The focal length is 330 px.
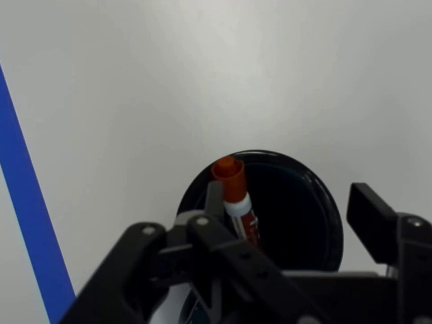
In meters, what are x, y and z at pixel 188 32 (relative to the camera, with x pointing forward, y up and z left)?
(0.319, 0.125, 0.026)

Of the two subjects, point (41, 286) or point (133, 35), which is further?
point (133, 35)

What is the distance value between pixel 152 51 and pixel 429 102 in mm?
277

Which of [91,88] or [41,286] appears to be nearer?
[41,286]

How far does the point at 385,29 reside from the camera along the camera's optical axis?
33.6 cm

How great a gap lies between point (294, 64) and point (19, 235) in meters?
0.287

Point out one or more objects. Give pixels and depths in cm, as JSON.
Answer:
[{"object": "marker", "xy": [234, 185], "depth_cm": 19.0}]

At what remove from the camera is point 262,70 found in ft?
1.043

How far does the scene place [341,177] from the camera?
30.5 centimetres

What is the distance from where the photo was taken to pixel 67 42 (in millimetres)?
307

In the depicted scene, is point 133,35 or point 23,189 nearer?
point 23,189

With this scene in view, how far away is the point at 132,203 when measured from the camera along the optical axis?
0.941 ft

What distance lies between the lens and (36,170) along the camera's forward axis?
285mm

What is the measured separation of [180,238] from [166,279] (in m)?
0.015

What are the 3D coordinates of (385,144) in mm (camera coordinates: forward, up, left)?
(314, 17, -163)

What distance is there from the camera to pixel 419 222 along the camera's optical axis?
0.389ft

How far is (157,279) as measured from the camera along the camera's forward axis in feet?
0.374

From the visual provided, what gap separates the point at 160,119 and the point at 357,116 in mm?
188
